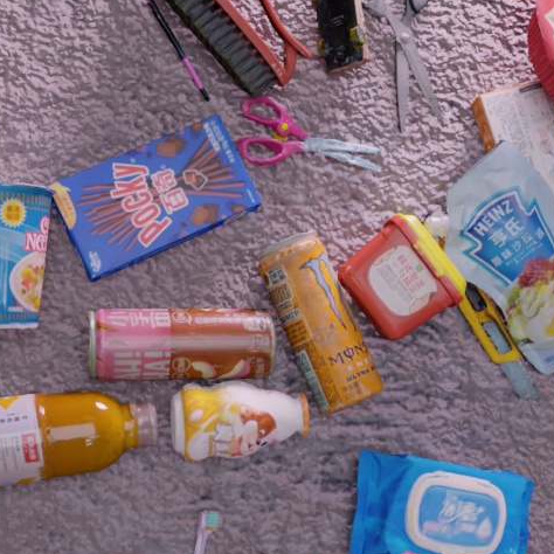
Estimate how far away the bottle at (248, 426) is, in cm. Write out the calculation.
Edges: (171, 423), (309, 416)
Real size ≈ 11.1 cm
Apparent size = √((309 - 171)² + (423 - 416)²) = 138 px
Focal length ≈ 1070 px
Depth = focal length · real size / apparent size = 1070 · 11.1 / 138 = 86.1 cm
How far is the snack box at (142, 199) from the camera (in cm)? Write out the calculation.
Edges: (67, 235), (242, 158)
Real size ≈ 15.9 cm
Apparent size = √((242 - 67)² + (235 - 158)²) = 191 px
Depth = focal length · real size / apparent size = 1070 · 15.9 / 191 = 89.1 cm
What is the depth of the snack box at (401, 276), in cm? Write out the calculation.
Edges: (388, 219), (455, 305)
Real size ≈ 9.2 cm
Apparent size = √((455 - 388)² + (305 - 219)²) = 109 px
Depth = focal length · real size / apparent size = 1070 · 9.2 / 109 = 90.3 cm
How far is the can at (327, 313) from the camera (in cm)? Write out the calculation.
Edges: (282, 240), (354, 404)
Real size ≈ 14.8 cm
Apparent size = √((354 - 282)² + (404 - 240)²) = 179 px
Depth = focal length · real size / apparent size = 1070 · 14.8 / 179 = 88.5 cm
